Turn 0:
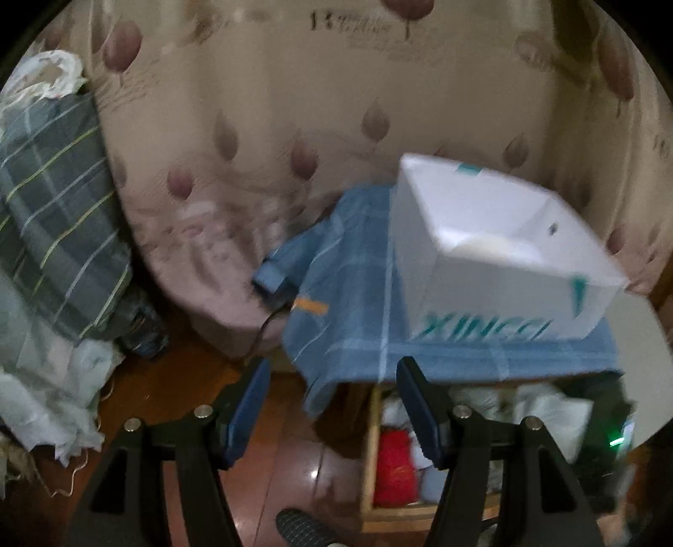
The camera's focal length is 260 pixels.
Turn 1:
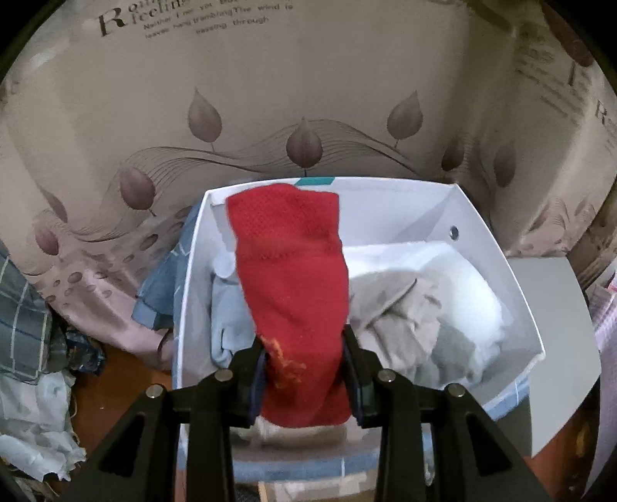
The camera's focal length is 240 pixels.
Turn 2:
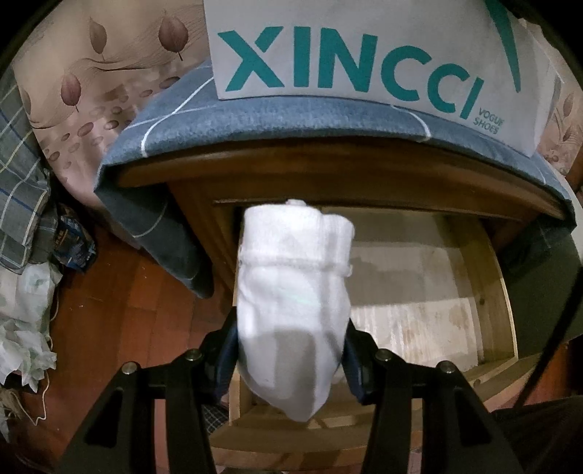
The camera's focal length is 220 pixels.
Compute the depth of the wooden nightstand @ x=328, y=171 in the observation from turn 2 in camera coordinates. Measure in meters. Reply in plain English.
About 0.106 metres from the camera.

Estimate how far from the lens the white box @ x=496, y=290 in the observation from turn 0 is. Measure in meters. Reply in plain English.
Close to 0.197 metres.

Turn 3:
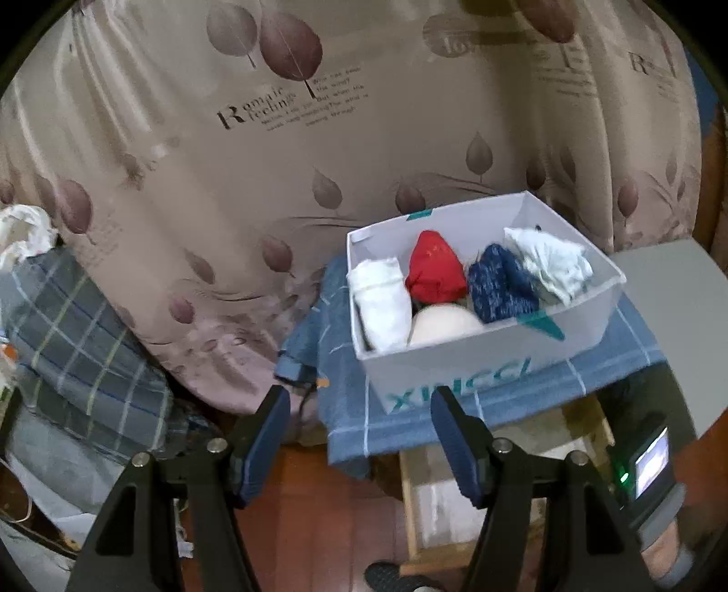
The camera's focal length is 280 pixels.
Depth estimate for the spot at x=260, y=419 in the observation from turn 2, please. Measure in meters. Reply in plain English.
Maybe 0.167 metres.

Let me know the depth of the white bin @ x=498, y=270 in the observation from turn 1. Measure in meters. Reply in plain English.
Somewhere near 0.193 metres.

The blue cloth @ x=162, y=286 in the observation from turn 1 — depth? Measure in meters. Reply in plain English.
Its depth is about 0.388 metres.

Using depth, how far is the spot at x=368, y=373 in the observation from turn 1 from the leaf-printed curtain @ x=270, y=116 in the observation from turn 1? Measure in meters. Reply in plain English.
About 0.339 metres.

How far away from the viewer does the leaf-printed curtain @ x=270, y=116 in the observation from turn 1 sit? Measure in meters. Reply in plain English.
It's 0.291 metres away.

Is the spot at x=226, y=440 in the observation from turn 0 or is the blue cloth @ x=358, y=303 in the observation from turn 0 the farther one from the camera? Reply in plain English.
the blue cloth @ x=358, y=303 in the observation from turn 0

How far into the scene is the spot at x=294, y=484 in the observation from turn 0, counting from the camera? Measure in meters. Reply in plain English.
Roughly 0.530 metres from the viewpoint.

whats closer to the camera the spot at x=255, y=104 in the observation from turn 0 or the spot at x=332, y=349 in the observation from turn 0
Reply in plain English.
The spot at x=332, y=349 in the observation from turn 0, I think.

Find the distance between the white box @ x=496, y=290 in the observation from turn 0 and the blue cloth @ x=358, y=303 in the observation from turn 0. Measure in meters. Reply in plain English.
About 0.149 metres apart.

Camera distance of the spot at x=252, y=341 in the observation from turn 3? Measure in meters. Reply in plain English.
About 0.621 metres.

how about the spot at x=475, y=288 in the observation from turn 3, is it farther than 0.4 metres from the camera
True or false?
False

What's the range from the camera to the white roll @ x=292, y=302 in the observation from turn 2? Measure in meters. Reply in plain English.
0.085 metres from the camera.

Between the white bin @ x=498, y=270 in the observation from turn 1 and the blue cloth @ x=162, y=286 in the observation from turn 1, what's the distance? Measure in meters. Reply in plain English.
It comes to 0.513 metres.

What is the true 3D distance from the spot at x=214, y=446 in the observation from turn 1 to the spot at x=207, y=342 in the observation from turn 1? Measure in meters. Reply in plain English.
approx 0.127 metres

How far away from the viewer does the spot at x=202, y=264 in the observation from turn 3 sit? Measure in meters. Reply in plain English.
0.468 metres from the camera.

